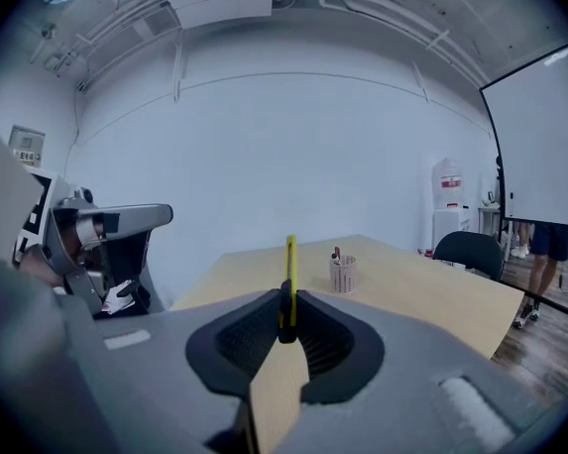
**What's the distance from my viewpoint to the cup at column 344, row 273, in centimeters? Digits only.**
38.9

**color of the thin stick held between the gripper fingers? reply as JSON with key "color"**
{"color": "yellow"}

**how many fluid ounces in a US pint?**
16 fluid ounces

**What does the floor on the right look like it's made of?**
It looks like wood or wood-effect planks.

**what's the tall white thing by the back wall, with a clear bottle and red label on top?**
a water dispenser

